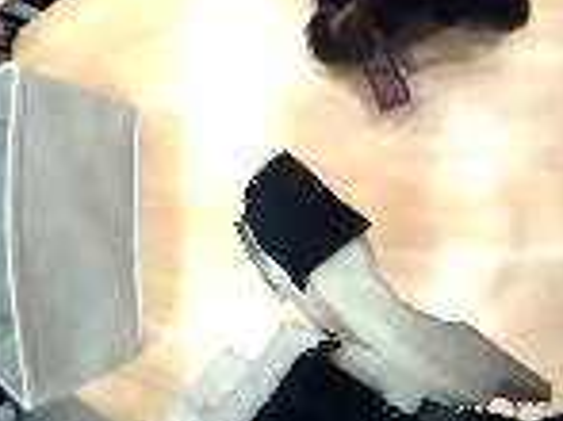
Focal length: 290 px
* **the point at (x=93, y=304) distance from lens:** 248 millimeters.
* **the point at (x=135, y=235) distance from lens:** 308 millimeters.
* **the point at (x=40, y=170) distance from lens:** 185 millimeters.
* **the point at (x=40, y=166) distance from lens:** 184 millimeters.
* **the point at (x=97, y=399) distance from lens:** 365 millimeters.
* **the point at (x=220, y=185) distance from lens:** 281 millimeters.
